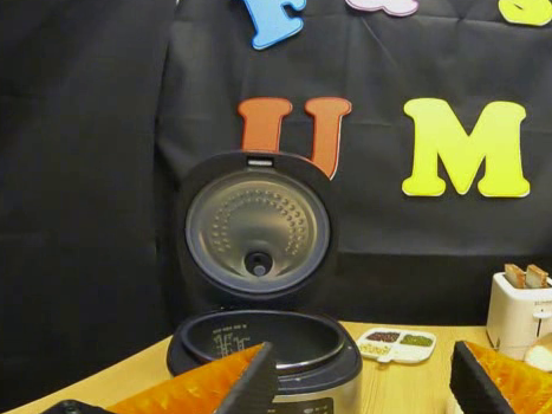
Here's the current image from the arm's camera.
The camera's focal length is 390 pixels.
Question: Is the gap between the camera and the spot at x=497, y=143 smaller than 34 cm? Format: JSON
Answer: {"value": false}

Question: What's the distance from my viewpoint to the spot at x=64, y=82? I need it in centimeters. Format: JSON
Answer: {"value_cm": 81.7}

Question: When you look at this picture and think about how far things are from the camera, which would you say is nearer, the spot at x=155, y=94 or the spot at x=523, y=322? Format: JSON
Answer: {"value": "spot at x=523, y=322"}

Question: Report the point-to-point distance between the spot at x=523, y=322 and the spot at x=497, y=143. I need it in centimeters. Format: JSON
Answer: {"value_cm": 54.9}

